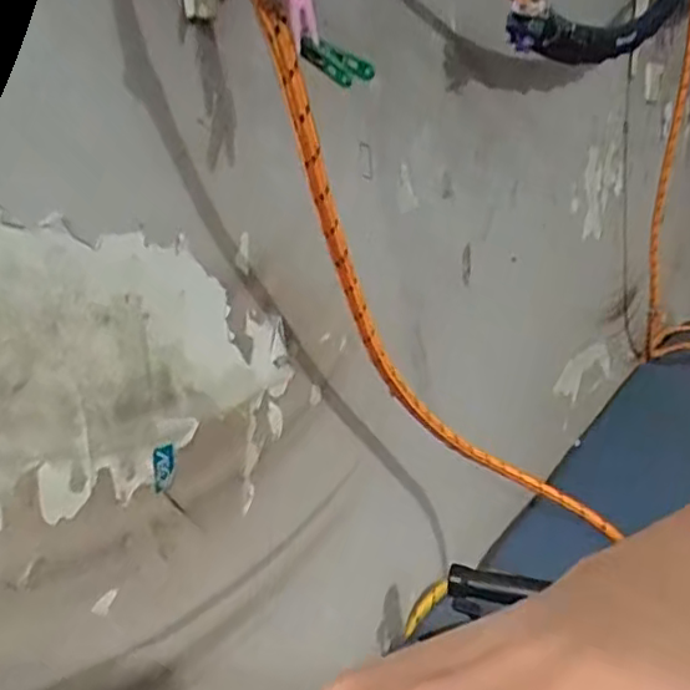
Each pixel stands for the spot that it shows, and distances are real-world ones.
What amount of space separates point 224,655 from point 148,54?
18.05 inches

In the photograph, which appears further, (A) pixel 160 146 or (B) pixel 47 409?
(A) pixel 160 146

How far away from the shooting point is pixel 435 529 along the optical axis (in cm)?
89.4

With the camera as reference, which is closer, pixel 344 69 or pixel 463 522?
pixel 344 69

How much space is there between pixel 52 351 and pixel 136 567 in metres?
0.17

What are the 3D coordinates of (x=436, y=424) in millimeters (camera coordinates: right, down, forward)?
(90, 78, 718)

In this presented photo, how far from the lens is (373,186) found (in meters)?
0.70

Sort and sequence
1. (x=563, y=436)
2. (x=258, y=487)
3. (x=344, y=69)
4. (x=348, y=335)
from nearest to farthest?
1. (x=344, y=69)
2. (x=258, y=487)
3. (x=348, y=335)
4. (x=563, y=436)

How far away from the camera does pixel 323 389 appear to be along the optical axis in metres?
0.66

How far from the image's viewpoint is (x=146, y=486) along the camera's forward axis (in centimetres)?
50.3

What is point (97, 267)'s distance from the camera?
0.45m

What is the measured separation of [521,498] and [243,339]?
0.56m

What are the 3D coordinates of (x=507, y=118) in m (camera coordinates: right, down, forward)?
(0.202, -0.281, 0.911)

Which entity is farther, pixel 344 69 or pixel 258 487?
pixel 258 487

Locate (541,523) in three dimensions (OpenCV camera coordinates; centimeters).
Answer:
(26.9, 24.5, 100.2)

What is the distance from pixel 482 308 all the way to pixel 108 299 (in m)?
0.64

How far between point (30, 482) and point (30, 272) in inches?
4.84

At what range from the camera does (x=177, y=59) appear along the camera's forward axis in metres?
0.48

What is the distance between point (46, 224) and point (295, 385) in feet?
0.87

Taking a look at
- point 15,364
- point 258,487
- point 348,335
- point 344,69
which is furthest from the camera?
point 348,335

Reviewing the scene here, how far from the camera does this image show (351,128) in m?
0.65

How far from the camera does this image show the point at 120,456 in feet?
1.58

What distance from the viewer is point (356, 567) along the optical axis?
2.607 feet
